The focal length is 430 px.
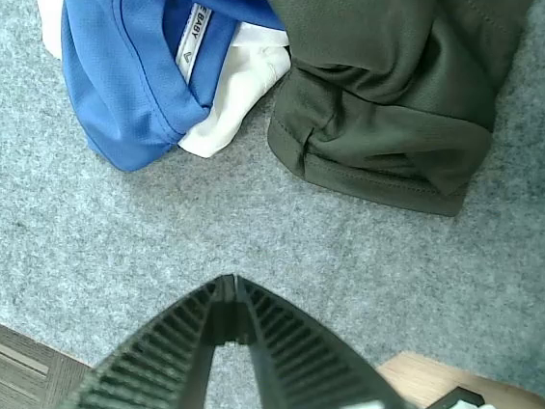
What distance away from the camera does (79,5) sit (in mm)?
215

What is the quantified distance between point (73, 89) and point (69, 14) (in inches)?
1.47

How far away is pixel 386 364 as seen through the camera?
0.250 m

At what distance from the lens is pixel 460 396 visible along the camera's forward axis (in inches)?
9.50

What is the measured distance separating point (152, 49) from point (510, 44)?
170 millimetres

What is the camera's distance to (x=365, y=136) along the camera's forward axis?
21.7cm

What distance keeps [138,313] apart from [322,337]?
0.212 meters

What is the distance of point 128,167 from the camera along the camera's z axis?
252 millimetres

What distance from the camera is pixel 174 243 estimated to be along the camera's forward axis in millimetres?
273

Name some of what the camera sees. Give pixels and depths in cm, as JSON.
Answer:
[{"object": "olive shirt", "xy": [396, 87], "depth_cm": 21.0}, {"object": "white shirt", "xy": [231, 87], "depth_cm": 23.4}, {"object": "blue shirt", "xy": [125, 68], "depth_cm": 22.1}]

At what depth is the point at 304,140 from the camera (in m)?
0.239

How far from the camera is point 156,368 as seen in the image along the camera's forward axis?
0.090m

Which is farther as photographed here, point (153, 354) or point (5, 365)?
point (5, 365)

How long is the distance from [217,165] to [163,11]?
0.090m

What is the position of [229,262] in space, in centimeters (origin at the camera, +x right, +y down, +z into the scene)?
(-2.7, 3.6, 26.5)

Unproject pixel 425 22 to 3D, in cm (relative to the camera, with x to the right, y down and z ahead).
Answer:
(6.3, -7.4, 18.3)

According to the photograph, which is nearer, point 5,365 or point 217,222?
point 217,222

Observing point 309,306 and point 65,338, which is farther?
point 65,338
